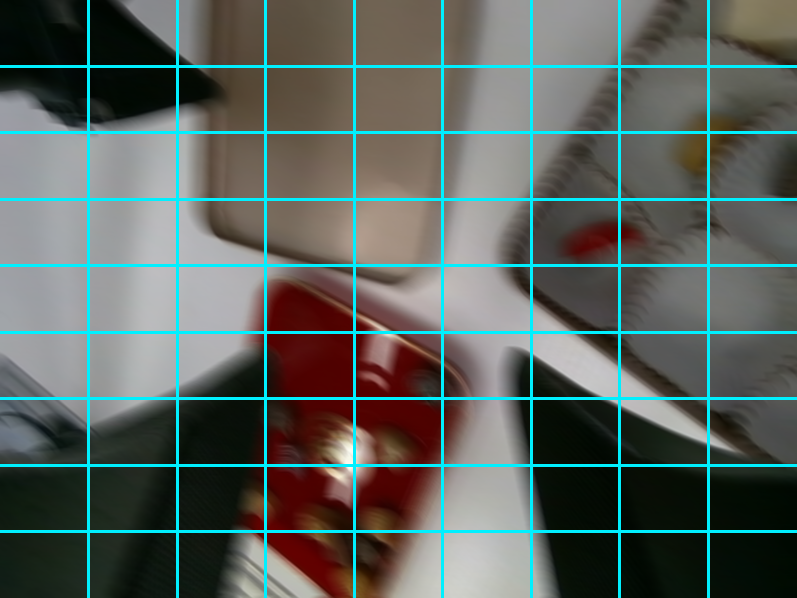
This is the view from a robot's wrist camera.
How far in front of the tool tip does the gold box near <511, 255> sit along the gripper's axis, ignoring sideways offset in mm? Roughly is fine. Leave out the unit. 81
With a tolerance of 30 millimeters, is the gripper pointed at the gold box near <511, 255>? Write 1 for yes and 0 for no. 0
